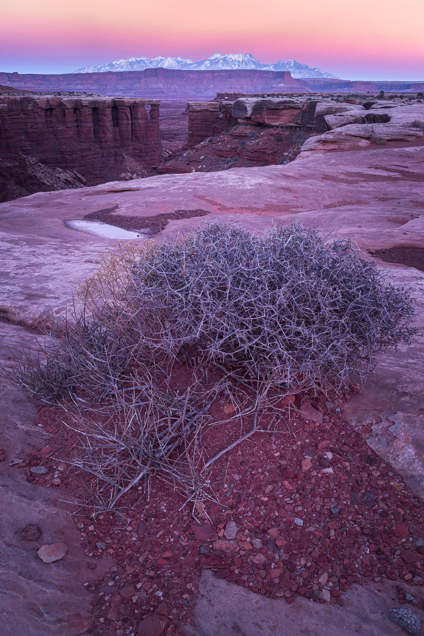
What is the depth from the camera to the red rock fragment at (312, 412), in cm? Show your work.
Opposite edges: (299, 409), (323, 416)
Actual span across the line of sight: about 16.5 cm
Span in the image = sqrt((323 - 299)^2 + (416 - 409)^2) = 25 px
Focal length: about 410 px
Depth = focal length * actual span / span in the image = 410 * 16.5 / 25 = 270.6 cm
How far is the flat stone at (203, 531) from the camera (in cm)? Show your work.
Opposite edges: (191, 530), (215, 530)
Actual span across the line of sight: about 12.8 cm
Span in the image = 215 - 191 = 24 px
Depth = focal length * actual span / span in the image = 410 * 12.8 / 24 = 218.7 cm
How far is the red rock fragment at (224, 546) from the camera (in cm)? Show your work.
Opposite edges: (212, 543), (239, 547)
Actual span across the line of sight: about 13.9 cm
Span in the image = sqrt((239 - 212)^2 + (547 - 543)^2) = 27 px
Depth = focal length * actual span / span in the image = 410 * 13.9 / 27 = 211.1 cm
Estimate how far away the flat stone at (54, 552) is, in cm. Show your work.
Opposite edges: (37, 553), (67, 547)
Actual span across the line of sight: about 15.3 cm
Span in the image = sqrt((67 - 37)^2 + (553 - 547)^2) = 31 px
Depth = focal length * actual span / span in the image = 410 * 15.3 / 31 = 202.4 cm
